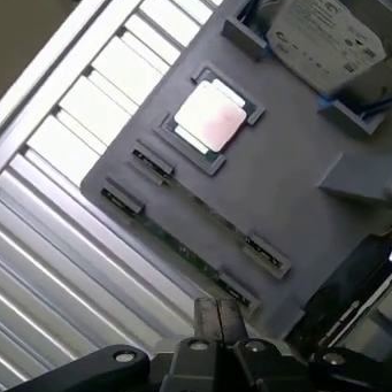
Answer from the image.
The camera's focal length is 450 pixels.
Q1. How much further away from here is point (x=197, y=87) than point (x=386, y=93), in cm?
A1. ~5.6 centimetres

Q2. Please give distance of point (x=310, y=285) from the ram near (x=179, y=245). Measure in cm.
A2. ~10.5 centimetres

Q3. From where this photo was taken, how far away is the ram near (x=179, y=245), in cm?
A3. ~34.8 centimetres

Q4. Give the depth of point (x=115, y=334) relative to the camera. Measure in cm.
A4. ~35.9 centimetres

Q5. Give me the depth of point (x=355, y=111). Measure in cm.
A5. ~32.3 centimetres

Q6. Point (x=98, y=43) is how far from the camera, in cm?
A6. ~34.4 centimetres

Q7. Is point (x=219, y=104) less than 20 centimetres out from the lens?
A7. No

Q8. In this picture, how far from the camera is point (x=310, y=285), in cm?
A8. ~35.0 centimetres

